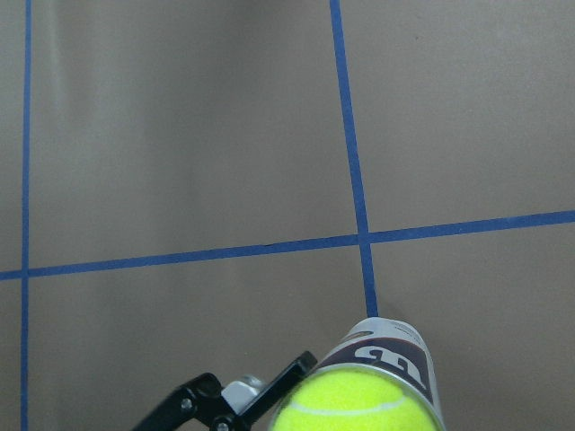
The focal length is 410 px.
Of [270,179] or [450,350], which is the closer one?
[450,350]

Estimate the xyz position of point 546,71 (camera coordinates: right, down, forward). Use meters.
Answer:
(0.230, -0.127, 0.366)

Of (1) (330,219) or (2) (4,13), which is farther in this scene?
(2) (4,13)

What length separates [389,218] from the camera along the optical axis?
1.276 feet

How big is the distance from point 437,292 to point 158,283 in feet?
0.932

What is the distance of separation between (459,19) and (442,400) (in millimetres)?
349

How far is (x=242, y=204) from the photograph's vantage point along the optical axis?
43.2 centimetres

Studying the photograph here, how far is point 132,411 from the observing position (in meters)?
0.439

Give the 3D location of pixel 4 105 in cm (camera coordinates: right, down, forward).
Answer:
(-37.3, -14.3, 54.3)

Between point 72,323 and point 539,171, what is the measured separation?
505mm

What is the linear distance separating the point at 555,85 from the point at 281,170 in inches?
10.18

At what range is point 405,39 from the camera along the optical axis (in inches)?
15.94

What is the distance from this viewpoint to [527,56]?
372 mm

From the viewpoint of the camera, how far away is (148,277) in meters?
0.453

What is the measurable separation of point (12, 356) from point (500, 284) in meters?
0.540

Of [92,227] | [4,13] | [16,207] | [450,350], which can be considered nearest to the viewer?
[450,350]

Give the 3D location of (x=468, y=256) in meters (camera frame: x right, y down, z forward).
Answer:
(0.160, 0.037, 0.366)

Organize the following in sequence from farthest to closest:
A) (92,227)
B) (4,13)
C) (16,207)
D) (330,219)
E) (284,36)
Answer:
(4,13) > (16,207) > (92,227) > (284,36) > (330,219)

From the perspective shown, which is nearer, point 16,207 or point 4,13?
point 16,207

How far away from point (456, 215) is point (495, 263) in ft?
0.172

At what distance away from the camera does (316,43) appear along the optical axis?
16.94 inches

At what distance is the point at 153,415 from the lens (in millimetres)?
192

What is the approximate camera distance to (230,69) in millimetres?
455
